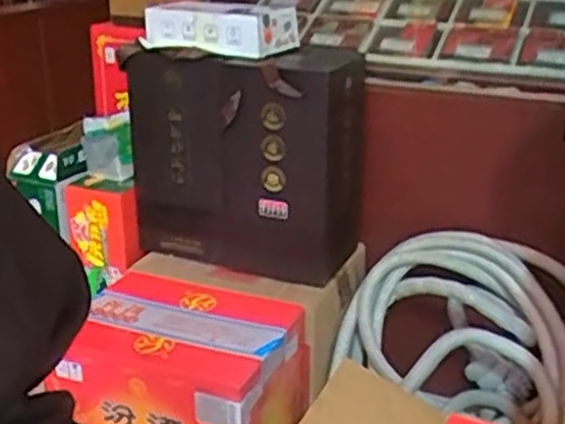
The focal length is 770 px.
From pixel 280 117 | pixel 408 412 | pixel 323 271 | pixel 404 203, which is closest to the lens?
pixel 408 412

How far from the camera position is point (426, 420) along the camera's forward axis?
907 millimetres

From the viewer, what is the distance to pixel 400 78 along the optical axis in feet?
4.08

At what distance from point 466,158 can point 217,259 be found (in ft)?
1.43

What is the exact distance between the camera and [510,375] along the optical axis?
126.3 cm

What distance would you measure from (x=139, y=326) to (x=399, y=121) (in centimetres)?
54.7

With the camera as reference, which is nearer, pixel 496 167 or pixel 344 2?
pixel 496 167

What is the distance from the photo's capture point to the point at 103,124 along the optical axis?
132.6 centimetres

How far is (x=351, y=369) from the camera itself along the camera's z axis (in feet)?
3.08

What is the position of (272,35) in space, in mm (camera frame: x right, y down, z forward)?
(-15, -262, 1145)

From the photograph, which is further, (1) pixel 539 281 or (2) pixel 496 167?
(1) pixel 539 281

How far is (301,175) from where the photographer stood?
114.0 centimetres

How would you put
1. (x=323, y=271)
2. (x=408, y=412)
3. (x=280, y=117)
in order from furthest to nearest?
(x=323, y=271), (x=280, y=117), (x=408, y=412)

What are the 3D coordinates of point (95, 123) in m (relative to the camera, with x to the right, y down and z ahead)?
(-0.324, -0.152, 1.331)

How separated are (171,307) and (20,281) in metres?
0.87

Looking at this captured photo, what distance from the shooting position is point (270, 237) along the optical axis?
1237 millimetres

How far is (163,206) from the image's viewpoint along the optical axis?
1.30 meters

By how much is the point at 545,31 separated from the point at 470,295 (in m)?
0.40

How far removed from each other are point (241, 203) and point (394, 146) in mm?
296

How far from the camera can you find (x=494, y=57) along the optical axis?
1.15 metres

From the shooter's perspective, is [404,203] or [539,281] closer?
[539,281]

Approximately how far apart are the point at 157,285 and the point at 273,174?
256mm

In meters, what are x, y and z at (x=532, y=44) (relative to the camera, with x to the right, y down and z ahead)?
(0.363, -0.243, 1.122)
